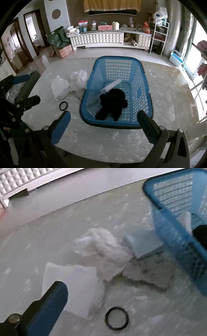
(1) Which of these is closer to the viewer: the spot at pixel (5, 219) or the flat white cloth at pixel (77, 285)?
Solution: the flat white cloth at pixel (77, 285)
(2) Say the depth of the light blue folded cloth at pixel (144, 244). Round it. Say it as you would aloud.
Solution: fifteen inches
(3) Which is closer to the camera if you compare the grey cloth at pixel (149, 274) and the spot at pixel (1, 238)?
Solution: the grey cloth at pixel (149, 274)
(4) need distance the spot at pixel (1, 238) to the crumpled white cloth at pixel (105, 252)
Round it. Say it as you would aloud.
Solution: sixteen inches
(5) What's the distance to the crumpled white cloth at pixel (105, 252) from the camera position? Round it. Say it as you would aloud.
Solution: fourteen inches
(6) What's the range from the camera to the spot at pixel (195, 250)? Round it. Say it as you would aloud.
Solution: eight inches
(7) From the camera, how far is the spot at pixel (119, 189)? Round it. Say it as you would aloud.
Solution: twenty inches
